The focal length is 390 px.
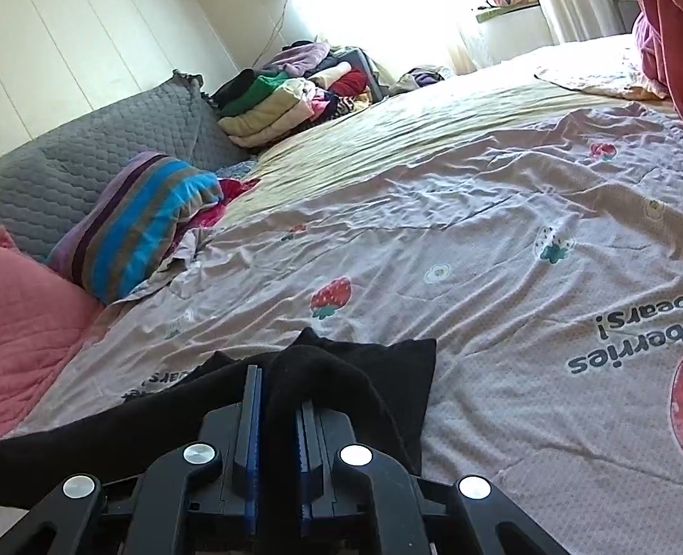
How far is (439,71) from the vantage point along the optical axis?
220.9 centimetres

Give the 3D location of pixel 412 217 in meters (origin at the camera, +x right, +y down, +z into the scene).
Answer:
(0.110, -0.091, 0.585)

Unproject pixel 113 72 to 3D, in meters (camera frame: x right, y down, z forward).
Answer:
(-1.139, -1.095, 1.554)

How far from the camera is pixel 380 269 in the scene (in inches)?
20.25

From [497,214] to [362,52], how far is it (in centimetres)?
234.1

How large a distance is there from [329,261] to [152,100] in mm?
1564

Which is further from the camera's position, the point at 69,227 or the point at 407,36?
the point at 407,36

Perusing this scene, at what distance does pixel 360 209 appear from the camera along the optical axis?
692 millimetres

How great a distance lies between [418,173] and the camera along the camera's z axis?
0.706m

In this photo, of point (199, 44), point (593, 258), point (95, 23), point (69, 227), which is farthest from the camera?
point (199, 44)

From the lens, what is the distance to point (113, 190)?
1013 millimetres

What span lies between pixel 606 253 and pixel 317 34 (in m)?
2.735

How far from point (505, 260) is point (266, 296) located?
0.341m

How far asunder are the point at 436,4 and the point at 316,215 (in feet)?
7.797

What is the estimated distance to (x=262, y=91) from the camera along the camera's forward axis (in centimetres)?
180.5

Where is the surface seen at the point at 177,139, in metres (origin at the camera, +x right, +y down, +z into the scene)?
(-0.729, -0.636, 1.571)

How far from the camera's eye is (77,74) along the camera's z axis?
134.1 cm

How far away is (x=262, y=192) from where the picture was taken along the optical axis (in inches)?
45.94

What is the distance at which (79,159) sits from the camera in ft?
3.676

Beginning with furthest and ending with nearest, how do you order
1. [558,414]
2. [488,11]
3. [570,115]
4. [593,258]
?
[488,11] > [570,115] > [593,258] > [558,414]

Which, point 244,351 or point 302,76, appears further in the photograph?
point 302,76

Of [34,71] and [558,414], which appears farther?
[34,71]

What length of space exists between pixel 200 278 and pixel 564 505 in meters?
0.719
